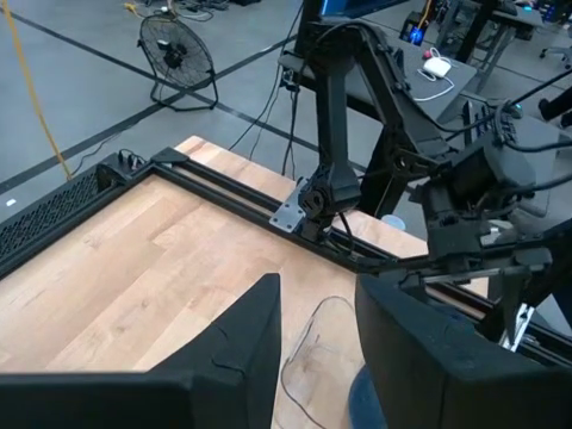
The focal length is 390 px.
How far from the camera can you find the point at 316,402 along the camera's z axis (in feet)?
1.778

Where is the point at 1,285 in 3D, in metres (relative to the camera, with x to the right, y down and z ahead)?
(-0.429, 0.107, 0.565)

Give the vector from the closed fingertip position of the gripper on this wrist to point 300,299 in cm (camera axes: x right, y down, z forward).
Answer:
(1.8, 12.8, 56.0)

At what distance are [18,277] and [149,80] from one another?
2661 mm

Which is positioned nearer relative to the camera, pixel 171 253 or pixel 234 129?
pixel 171 253

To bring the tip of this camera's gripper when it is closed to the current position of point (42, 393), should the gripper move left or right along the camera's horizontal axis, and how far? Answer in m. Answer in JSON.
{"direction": "left", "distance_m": 0.030}

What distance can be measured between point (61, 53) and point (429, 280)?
340.2cm

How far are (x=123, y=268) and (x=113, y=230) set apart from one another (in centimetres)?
9.1

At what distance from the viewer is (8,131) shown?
2.140 metres

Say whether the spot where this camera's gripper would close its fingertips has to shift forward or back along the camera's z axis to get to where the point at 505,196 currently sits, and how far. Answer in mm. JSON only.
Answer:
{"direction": "forward", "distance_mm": 320}

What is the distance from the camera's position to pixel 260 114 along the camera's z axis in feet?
9.425

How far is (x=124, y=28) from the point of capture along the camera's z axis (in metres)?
3.536

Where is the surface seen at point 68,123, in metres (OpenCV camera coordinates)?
(-1.326, -0.556, 2.308)

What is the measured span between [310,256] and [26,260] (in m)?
0.486

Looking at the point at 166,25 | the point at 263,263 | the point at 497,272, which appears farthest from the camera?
the point at 166,25

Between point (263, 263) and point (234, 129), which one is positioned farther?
point (234, 129)

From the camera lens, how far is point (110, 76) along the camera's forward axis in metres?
2.830

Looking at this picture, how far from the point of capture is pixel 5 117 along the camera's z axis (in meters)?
2.221

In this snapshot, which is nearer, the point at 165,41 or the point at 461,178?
the point at 461,178

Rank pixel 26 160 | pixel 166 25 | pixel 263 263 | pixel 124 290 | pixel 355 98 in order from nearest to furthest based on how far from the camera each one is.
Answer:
1. pixel 124 290
2. pixel 263 263
3. pixel 355 98
4. pixel 26 160
5. pixel 166 25

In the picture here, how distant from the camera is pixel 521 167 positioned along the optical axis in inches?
17.05

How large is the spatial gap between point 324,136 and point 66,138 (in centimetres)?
206.9

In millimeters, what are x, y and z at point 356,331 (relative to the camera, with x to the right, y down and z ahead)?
(118, 196, 644)

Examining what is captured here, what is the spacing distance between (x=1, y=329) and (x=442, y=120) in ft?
3.561

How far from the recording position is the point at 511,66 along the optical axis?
3.754 metres

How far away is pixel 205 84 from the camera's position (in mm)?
2781

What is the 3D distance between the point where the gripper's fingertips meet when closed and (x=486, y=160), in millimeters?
389
